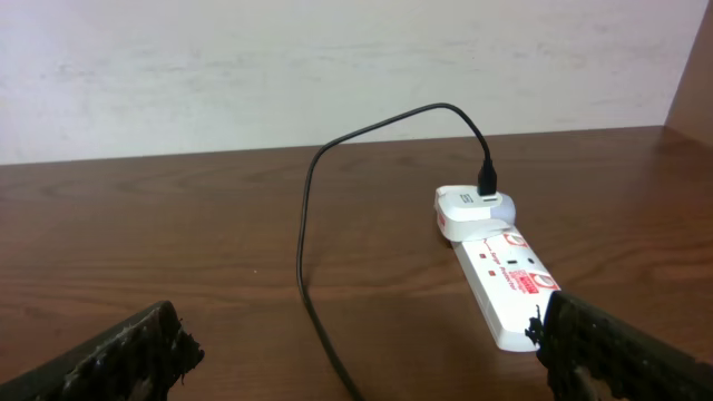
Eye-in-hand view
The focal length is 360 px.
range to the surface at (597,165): 50.5cm
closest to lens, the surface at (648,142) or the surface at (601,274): the surface at (601,274)
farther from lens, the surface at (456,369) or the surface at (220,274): the surface at (220,274)
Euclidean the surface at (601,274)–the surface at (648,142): 37.1cm
